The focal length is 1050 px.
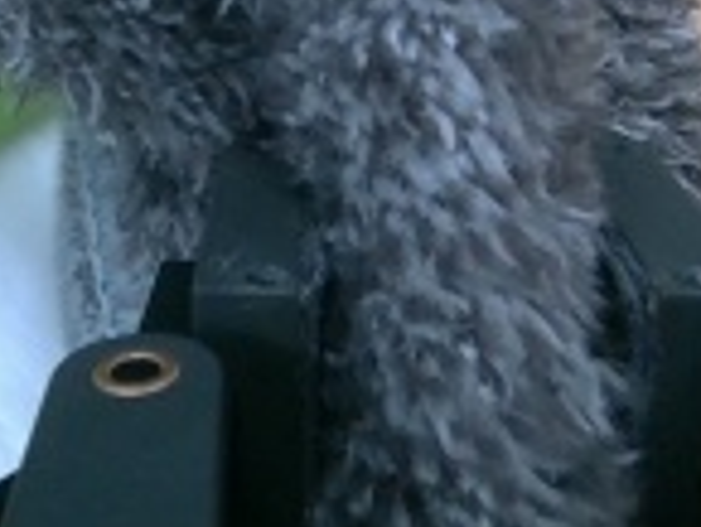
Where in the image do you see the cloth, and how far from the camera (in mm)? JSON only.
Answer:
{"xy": [365, 50], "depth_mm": 79}

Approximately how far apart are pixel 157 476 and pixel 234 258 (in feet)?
0.07

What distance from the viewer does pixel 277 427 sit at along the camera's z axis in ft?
0.25

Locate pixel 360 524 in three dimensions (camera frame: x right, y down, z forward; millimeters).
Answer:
(1, 18, 77)

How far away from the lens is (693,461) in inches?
3.04

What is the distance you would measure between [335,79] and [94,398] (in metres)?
0.03

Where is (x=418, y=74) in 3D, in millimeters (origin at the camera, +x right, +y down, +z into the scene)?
(5, -14, 78)

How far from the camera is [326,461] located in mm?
78

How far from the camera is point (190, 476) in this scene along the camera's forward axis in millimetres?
62

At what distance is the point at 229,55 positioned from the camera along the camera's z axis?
90 millimetres

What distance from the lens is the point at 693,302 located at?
2.92 inches

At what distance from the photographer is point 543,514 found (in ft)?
0.24

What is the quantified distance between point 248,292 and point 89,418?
1.4cm

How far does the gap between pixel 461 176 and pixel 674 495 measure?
0.090 feet

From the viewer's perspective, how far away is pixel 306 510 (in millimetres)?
77
